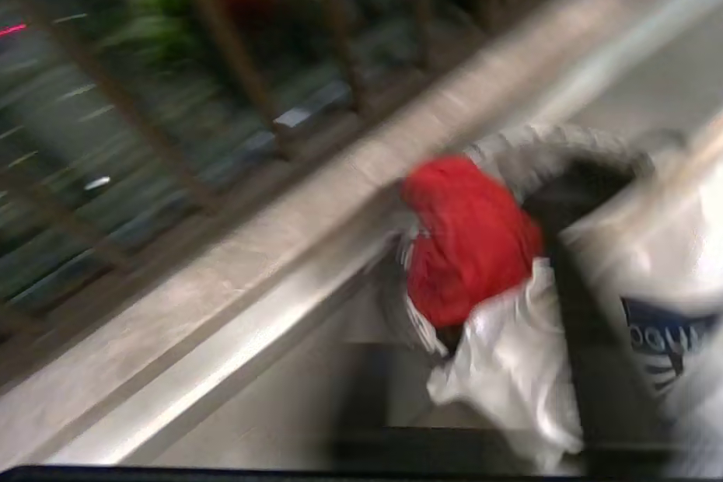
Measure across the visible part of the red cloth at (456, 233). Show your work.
Actual size: about 15.7 cm
Edges: (409, 266), (512, 196)
Size in the image = sqrt((512 - 409)^2 + (266 - 196)^2) = 125 px
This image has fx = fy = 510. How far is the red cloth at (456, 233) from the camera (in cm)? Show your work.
Distance from the camera = focal length * actual size / size in the image = 510 * 15.7 / 125 = 64.1 cm
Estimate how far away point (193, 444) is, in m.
0.851
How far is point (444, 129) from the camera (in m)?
0.804
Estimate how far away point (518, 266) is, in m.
0.605
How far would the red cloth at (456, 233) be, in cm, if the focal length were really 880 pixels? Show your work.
Distance from the camera = focal length * actual size / size in the image = 880 * 15.7 / 125 = 110.5 cm
